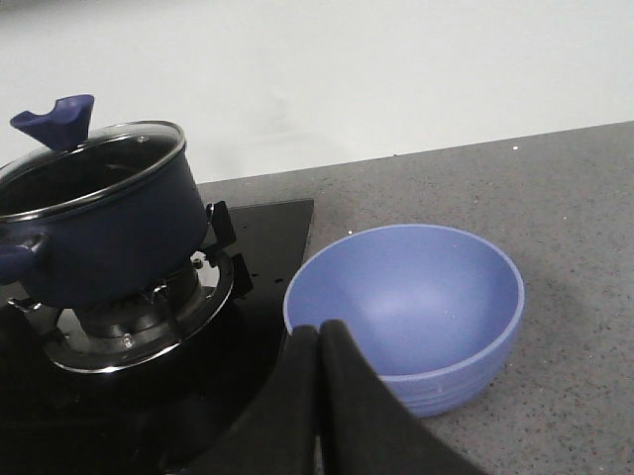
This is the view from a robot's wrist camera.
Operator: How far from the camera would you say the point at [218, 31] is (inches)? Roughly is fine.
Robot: 23 inches
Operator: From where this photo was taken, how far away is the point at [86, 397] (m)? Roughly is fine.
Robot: 0.38 meters
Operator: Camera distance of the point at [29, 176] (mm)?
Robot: 400 millimeters
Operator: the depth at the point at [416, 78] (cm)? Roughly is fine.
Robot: 62 centimeters
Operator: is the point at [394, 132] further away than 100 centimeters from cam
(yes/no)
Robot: no
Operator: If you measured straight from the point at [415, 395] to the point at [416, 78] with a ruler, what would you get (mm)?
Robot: 464 millimeters
